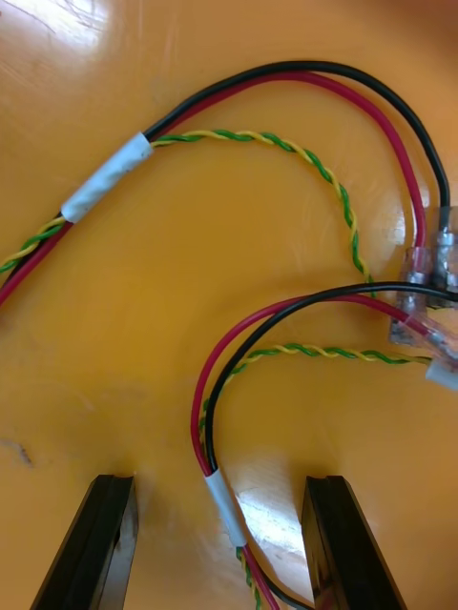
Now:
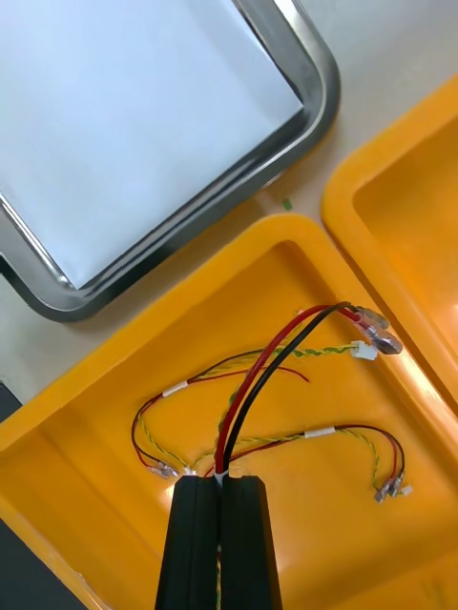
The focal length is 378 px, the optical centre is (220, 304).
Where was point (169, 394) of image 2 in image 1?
out of view
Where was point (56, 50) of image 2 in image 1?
out of view
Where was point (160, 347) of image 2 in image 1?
out of view
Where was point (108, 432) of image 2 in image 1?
out of view
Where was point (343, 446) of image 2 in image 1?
[227, 213]
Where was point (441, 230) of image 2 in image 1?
out of view
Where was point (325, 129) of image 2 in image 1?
out of view
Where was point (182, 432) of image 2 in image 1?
out of view
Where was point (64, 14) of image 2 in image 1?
out of view
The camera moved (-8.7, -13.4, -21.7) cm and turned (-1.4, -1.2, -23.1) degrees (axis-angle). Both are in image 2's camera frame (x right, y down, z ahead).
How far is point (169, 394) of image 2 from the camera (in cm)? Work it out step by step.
Same point in image 1: out of view, so can't triangulate
Estimated depth ≈ 30.5 cm
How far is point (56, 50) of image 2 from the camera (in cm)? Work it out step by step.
Same point in image 1: out of view, so can't triangulate
Estimated depth ≈ 25.3 cm
